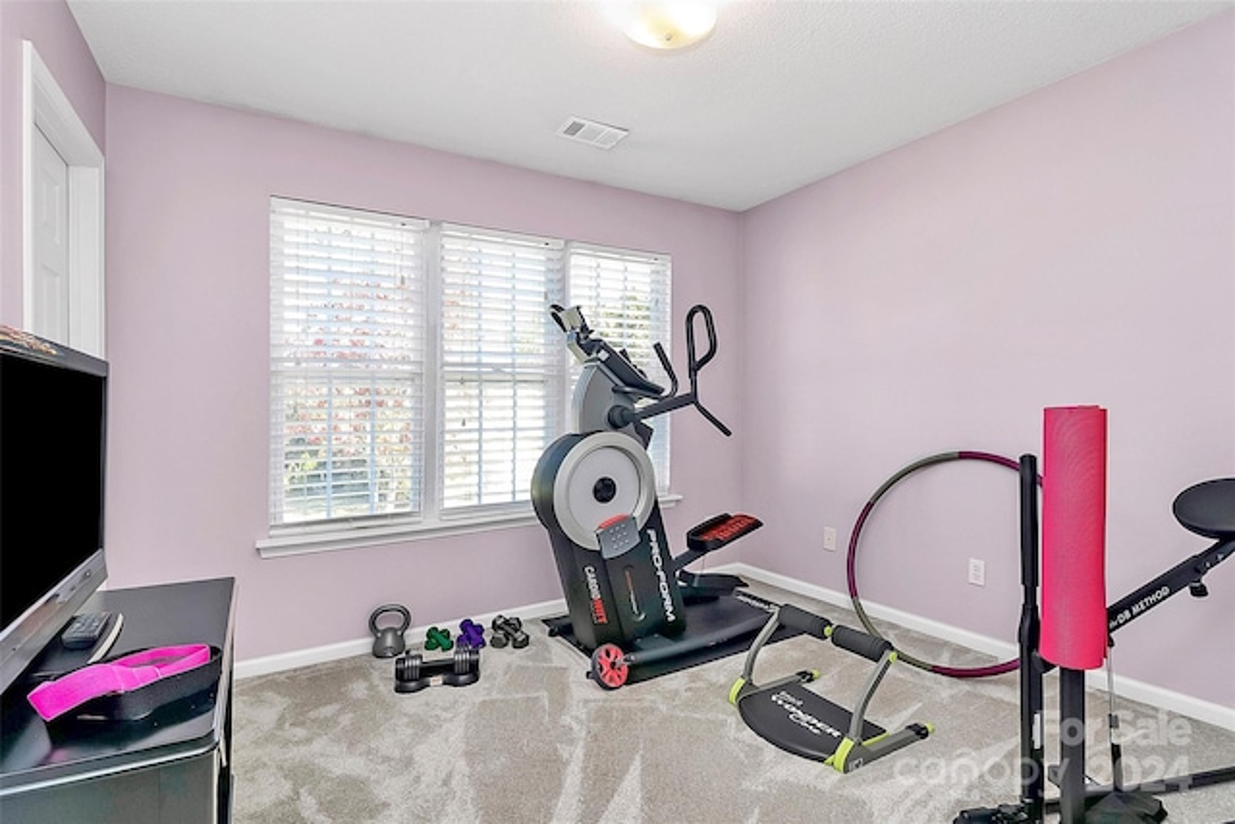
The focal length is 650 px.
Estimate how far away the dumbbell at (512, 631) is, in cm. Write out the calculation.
Opposite edges: (490, 639), (529, 638)
Physical size parallel to the image plane ≈ 19.2 cm
Size in the image = √((529 - 490)² + (639 - 638)²) = 39 px
Distance from the camera = focal length × physical size / size in the image = 650 × 19.2 / 39 = 320.0 cm
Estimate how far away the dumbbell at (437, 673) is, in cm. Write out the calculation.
Opposite edges: (394, 674), (480, 668)
Physical size parallel to the image plane ≈ 35.8 cm
Size in the image = √((480 - 394)² + (674 - 668)²) = 86 px
Distance from the camera = focal length × physical size / size in the image = 650 × 35.8 / 86 = 270.6 cm
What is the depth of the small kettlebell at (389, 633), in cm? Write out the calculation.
Opposite edges: (389, 603), (389, 658)
Physical size parallel to the image plane ≈ 25.3 cm
Size in the image = 658 - 603 = 55 px
Distance from the camera = focal length × physical size / size in the image = 650 × 25.3 / 55 = 299.0 cm
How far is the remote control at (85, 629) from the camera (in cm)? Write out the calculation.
Opposite edges: (101, 612), (70, 650)
Physical size parallel to the image plane ≈ 10.7 cm
Size in the image = √((101 - 70)² + (650 - 612)²) = 49 px
Distance from the camera = focal length × physical size / size in the image = 650 × 10.7 / 49 = 141.9 cm
